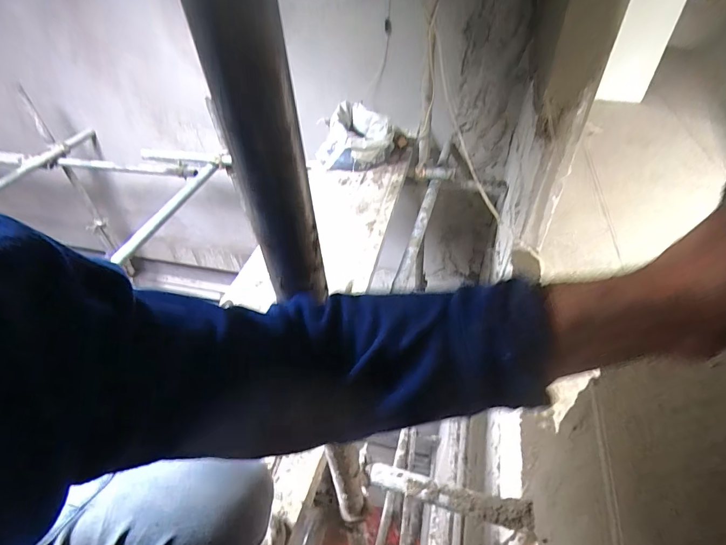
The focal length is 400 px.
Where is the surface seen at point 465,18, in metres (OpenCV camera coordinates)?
(0.428, -1.058, 1.655)

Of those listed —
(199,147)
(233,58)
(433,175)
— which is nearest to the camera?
(233,58)

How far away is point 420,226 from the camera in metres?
1.55

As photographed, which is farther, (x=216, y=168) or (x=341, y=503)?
(x=216, y=168)

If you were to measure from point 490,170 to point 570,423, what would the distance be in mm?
1870

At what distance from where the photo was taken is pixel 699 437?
33.5 cm

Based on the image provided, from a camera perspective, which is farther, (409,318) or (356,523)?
(356,523)

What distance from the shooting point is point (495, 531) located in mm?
1107

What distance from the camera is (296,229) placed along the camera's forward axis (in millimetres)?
294

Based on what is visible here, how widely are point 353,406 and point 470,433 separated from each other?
1.90m

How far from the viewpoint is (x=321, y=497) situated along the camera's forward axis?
84.9 centimetres

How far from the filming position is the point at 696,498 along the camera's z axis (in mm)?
328

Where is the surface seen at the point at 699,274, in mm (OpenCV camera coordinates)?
(172, 1, 203)

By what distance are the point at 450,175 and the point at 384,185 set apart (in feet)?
1.19

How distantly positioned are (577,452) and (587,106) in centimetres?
108.3

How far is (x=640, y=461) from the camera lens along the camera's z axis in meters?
0.42

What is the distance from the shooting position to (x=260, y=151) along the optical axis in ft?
0.80

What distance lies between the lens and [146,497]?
37.6 centimetres

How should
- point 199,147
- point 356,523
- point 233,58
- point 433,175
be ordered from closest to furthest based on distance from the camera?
point 233,58 < point 356,523 < point 433,175 < point 199,147

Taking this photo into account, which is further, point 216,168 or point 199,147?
point 199,147

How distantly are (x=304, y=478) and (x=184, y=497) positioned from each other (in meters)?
0.45

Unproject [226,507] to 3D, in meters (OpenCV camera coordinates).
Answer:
(-0.130, 0.224, 0.380)

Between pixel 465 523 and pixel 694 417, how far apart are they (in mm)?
1595
